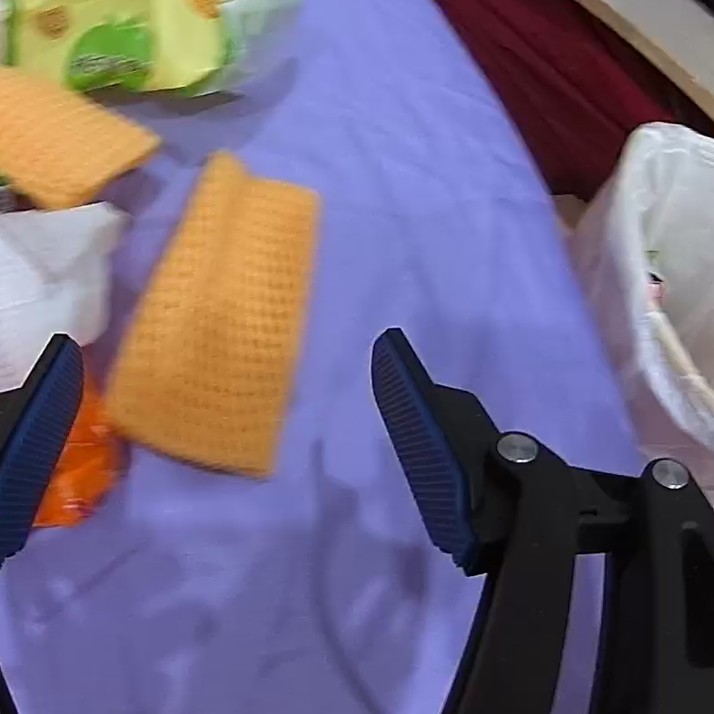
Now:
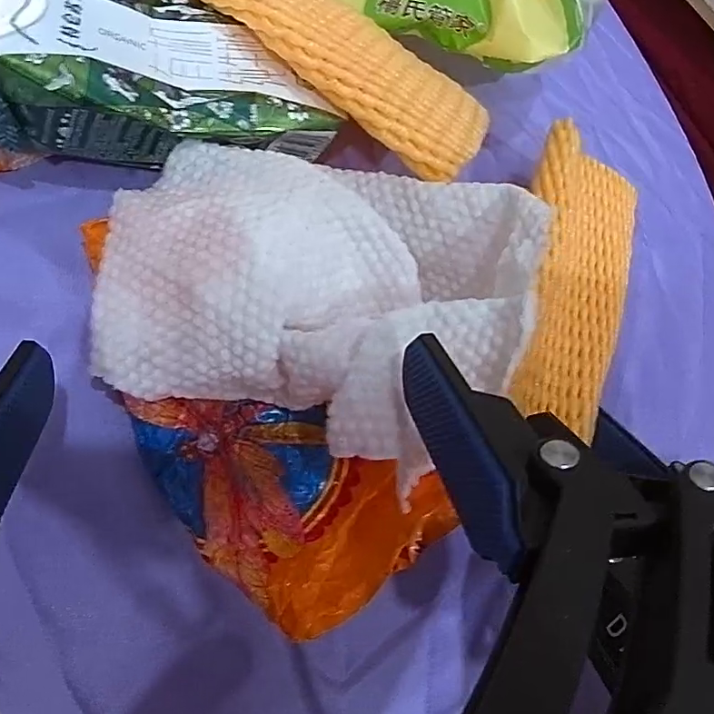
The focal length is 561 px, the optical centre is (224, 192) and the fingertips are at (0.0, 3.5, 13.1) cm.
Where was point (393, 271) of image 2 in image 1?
[17, 283]
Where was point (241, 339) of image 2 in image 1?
out of view
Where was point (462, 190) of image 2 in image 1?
[70, 214]
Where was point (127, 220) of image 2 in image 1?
out of view
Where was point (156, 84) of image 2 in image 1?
out of view
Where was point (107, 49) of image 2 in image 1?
out of view
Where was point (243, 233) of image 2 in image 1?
out of view
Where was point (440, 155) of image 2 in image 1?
[59, 191]
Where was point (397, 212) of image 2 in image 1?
[26, 239]
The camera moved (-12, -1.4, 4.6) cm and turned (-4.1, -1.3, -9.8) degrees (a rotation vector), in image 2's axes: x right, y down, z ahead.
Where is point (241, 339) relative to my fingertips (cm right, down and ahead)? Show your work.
Same point in image 1: out of view, so can't triangulate
Depth ≈ 13.7 cm
Right of the camera = (x - centre x) * depth / focal length = (241 - 224) * 13.7 / 561 = 0.4 cm
Down from the camera = (y - centre y) * depth / focal length = (339 - 192) * 13.7 / 561 = 3.6 cm
From the fingertips = (right, down, depth) - fingertips = (0.4, 3.6, 13.7) - (0.0, 3.5, 13.1) = (0.4, 0.1, 0.6) cm
Between the fingers? maybe
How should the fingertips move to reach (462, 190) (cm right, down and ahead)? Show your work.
Same point in image 1: (70, 214)
Lens distortion: large, but it has little effect on this depth
Without the rotation = (70, 214) rotated by (4.1, 1.3, 9.8) degrees = (85, 149)
Parallax in x = 85 - 462 = -377 px
Pixels from centre = 85 - 224 = -139 px
Depth = (focal length * move right - pixels from centre * move ahead) / parallax = (561 * (-12) - (-139) * 4.6) / (-377) = (-6732 - (-639.4)) / (-377) = -6092.6 / (-377) = 16.2 cm
Right of the camera ≈ 7.4 cm
Down from the camera ≈ -0.1 cm
From the fingertips = (right, down, depth) - fingertips = (7.4, -0.1, 16.2) - (0.0, 3.5, 13.1) = (7.4, -3.6, 3.1) cm
Between the fingers? no
